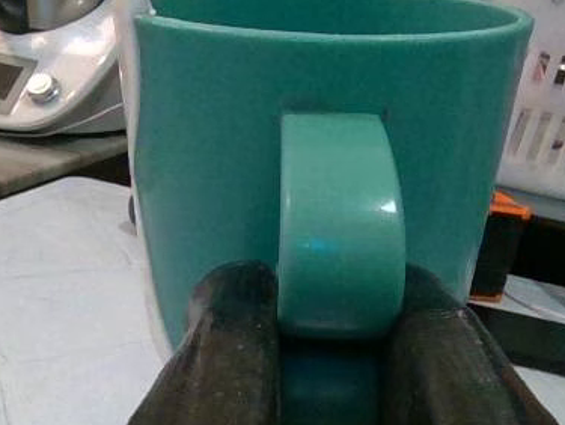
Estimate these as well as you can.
**Nearer to camera: the point at (214, 92), or the point at (466, 256)?**
the point at (214, 92)

**Nearer to camera: the point at (374, 18), or the point at (363, 50)?**
the point at (363, 50)

**Nearer to camera: the point at (287, 55), or the point at (255, 366)?**
the point at (255, 366)

**depth of the point at (398, 229)**
approximately 0.076 meters

